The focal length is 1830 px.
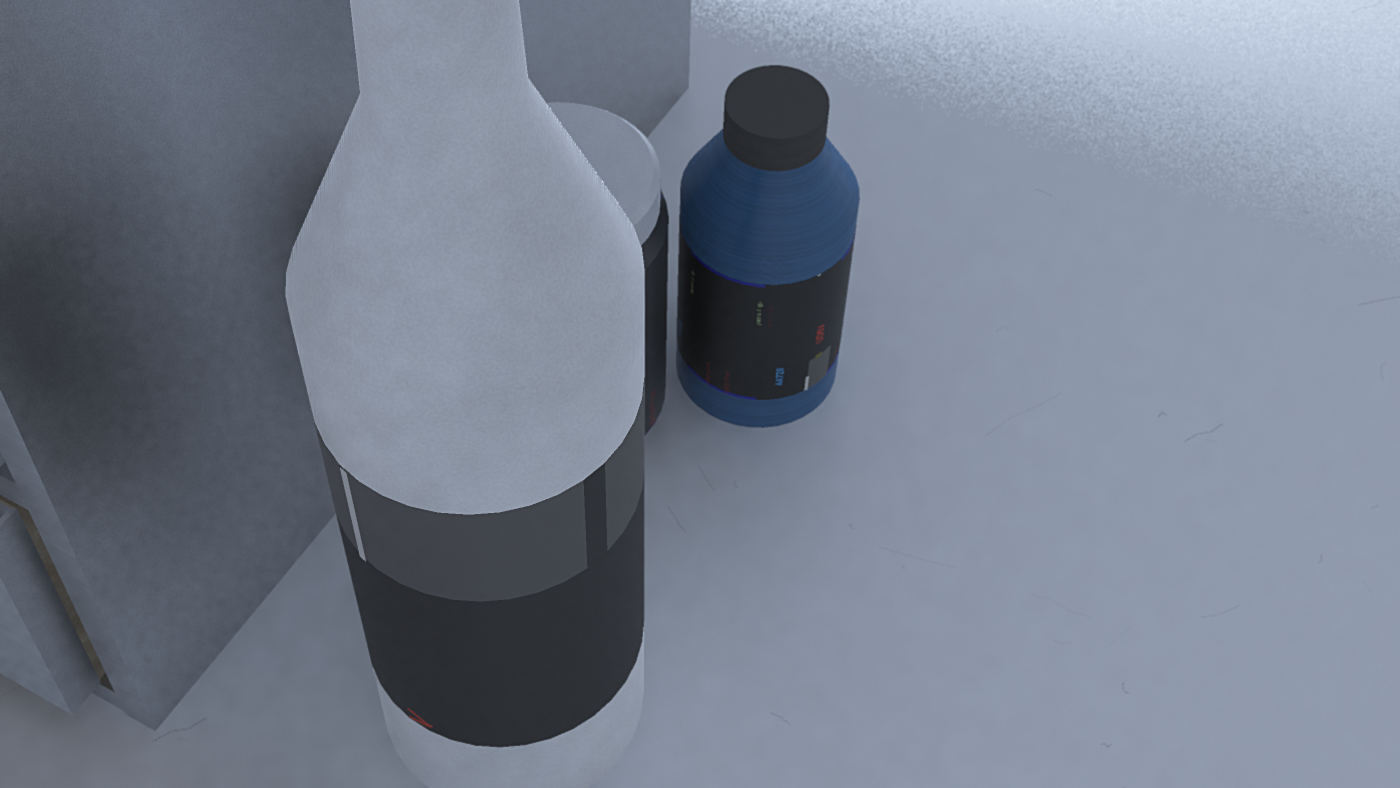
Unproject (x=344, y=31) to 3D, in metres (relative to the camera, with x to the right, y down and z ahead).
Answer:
(-0.090, -0.092, 0.464)

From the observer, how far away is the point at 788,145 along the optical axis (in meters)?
0.514

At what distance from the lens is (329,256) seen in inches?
14.30

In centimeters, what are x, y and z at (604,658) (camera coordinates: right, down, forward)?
(-2.5, 6.8, 47.1)

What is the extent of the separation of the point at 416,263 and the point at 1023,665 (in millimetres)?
269

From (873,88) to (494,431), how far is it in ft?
1.194

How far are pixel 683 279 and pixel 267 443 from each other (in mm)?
136

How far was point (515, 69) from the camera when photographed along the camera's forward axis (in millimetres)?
337

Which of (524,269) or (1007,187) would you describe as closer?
(524,269)

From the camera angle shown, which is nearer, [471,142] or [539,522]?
[471,142]

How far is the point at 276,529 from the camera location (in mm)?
543

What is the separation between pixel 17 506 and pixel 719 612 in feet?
0.668

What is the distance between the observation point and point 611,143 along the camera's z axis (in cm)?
52.6

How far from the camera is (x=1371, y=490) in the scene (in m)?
0.589

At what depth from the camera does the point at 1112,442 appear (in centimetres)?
59.8

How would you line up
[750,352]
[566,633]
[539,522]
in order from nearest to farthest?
[539,522], [566,633], [750,352]

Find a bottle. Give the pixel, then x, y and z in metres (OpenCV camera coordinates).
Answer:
[765, 254], at (0.019, -0.041, 0.532)

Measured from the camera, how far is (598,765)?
20.24 inches
